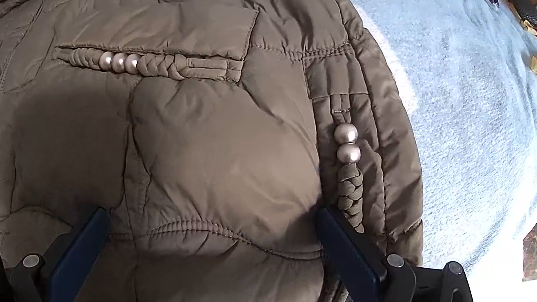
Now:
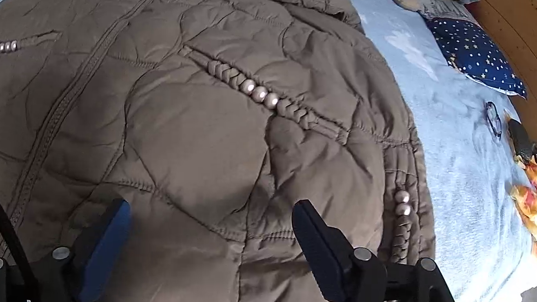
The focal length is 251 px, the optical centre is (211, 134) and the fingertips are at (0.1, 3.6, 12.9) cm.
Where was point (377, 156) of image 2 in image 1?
[293, 83]
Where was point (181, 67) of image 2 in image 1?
[50, 72]
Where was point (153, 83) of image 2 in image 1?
[28, 101]
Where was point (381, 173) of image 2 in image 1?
[305, 108]
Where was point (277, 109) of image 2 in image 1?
[139, 70]
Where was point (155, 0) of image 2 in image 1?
[40, 14]
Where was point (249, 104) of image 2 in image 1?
[109, 80]
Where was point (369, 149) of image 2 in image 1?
[277, 78]
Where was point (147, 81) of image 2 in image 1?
[25, 101]
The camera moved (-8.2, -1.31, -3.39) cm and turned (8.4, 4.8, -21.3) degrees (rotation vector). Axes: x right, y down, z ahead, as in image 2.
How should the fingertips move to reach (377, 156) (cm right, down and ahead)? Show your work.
Match in image 1: (293, 83)
Lens distortion: too large to triangulate
Depth ≈ 14.1 cm
Right of the camera ≈ 11.1 cm
Down from the camera ≈ 1.5 cm
Offset = (right, down, depth) - fingertips = (11.1, 1.5, 14.1) - (0.1, 3.6, 12.9) = (11.0, -2.1, 1.2) cm
If I closed now, would that point be between the fingertips? no
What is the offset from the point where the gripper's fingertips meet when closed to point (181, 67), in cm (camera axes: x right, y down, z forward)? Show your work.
Match in image 1: (50, 72)
Lens distortion: too large to triangulate
Depth ≈ 17.4 cm
Right of the camera = (x - centre x) × depth / focal length = (181 - 211) × 17.4 / 251 = -2.1 cm
Down from the camera = (y - centre y) × depth / focal length = (67 - 134) × 17.4 / 251 = -4.6 cm
Offset = (right, down, depth) - fingertips = (-2.1, -4.6, 17.4) - (0.1, 3.6, 12.9) = (-2.2, -8.2, 4.5) cm
If I closed now, would that point be between the fingertips? no
